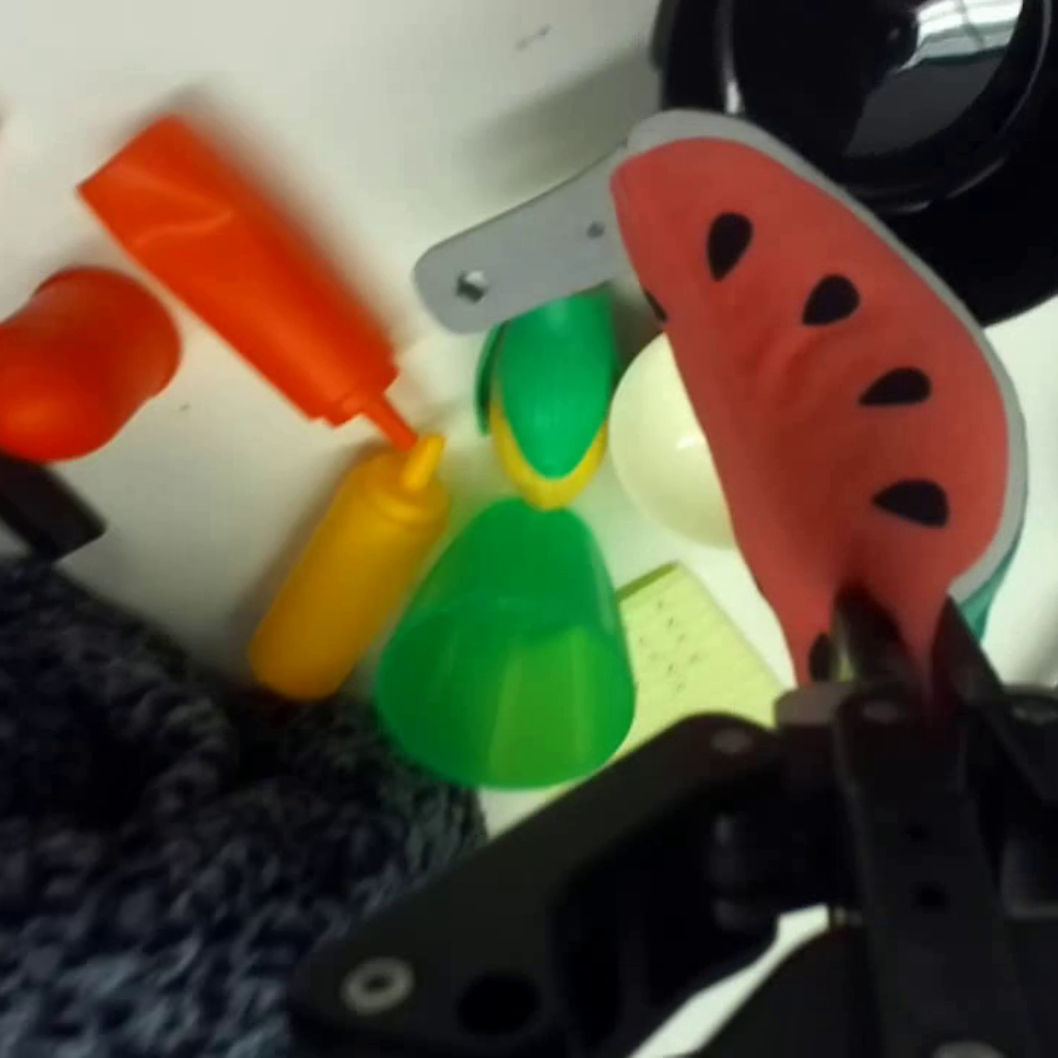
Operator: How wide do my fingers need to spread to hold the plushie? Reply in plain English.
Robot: Looks like 0.051 metres.
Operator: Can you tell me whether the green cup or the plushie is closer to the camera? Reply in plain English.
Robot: The plushie, I think.
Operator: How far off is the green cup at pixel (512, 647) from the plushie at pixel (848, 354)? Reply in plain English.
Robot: I get 0.230 metres.
